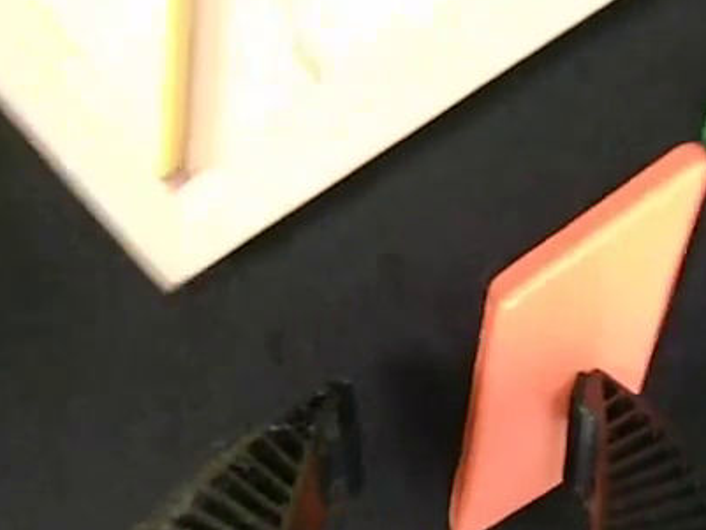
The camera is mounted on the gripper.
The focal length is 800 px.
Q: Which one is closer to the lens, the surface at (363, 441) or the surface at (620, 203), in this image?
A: Should be the surface at (620, 203).
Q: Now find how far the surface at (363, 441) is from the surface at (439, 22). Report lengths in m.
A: My estimate is 0.067m.
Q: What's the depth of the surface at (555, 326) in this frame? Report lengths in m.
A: It's about 0.113m away.
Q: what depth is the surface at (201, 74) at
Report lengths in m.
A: Around 0.103m.
